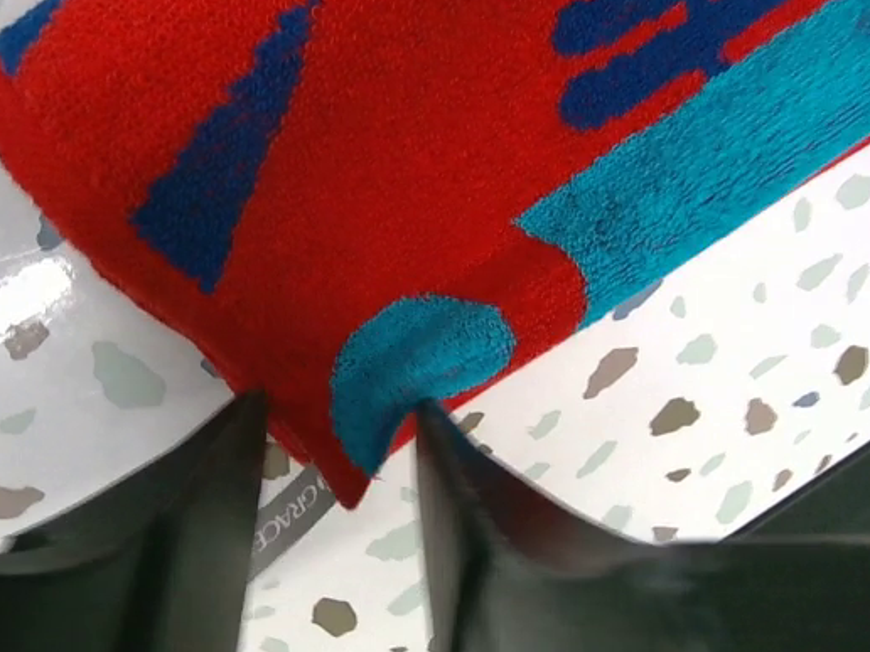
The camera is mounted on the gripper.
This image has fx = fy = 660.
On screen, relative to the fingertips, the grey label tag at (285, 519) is lower.
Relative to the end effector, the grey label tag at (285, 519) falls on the left.
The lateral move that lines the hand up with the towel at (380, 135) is 0.010 metres right.
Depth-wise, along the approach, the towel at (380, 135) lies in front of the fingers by 0.029 metres.
